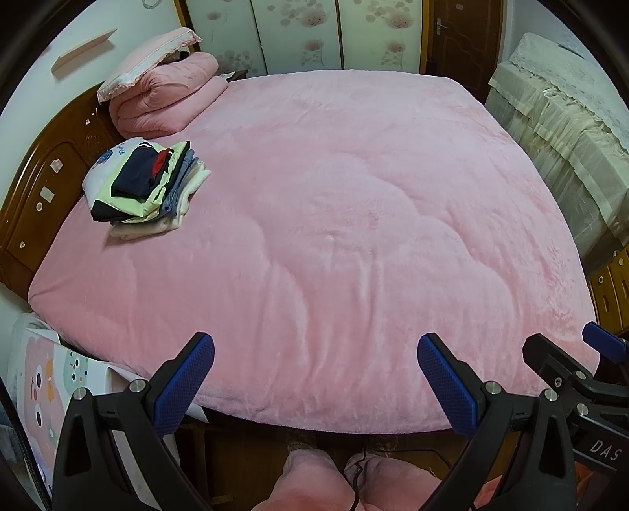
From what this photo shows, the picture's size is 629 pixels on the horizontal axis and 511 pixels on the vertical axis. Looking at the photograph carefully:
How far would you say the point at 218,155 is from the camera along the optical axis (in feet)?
2.42

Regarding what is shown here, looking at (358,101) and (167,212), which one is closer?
(167,212)

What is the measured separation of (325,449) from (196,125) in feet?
4.84

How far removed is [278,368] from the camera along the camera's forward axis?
1.273 feet

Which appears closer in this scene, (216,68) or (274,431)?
(274,431)

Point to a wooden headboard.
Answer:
(39, 189)

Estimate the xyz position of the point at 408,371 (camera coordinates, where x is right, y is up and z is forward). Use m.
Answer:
(0.157, -0.171, 0.358)

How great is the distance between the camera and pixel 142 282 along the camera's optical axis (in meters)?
0.51

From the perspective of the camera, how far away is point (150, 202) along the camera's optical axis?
1.709ft

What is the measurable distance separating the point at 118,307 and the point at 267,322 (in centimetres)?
42.1

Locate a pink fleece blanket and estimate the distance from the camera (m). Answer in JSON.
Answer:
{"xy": [334, 236], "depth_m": 0.505}

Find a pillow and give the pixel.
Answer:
[145, 61]

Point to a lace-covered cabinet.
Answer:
[562,130]

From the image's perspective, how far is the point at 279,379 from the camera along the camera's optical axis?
0.38 metres

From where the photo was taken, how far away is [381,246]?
0.48 meters

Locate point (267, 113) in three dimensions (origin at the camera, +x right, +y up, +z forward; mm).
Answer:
(-192, 651, 872)

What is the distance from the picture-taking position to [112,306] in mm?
478

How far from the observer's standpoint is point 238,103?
1.00 metres

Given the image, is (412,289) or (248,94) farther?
(248,94)

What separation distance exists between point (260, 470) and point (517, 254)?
1.14 metres

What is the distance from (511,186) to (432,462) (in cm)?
97.7
